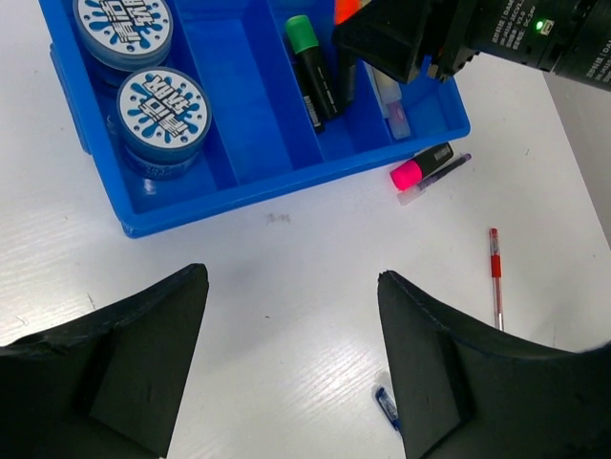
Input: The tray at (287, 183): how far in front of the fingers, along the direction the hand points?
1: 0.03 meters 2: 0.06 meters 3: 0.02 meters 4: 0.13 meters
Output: 4
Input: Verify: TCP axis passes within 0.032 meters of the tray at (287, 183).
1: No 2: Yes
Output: 1
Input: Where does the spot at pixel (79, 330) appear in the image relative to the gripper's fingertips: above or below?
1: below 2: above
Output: 1
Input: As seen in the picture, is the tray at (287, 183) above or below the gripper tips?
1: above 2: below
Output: 1
